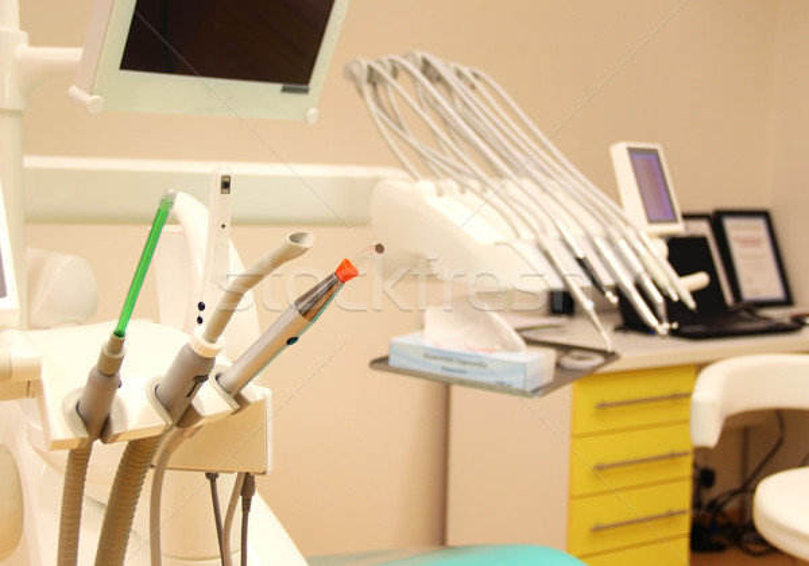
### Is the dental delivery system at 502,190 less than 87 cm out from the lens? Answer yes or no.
no

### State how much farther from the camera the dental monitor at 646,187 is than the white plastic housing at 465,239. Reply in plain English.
The dental monitor at 646,187 is farther from the camera than the white plastic housing at 465,239 by 37 cm.

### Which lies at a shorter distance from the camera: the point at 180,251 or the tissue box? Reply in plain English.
In this photo, of the point at 180,251 and the tissue box, the one closer to the camera is the point at 180,251.

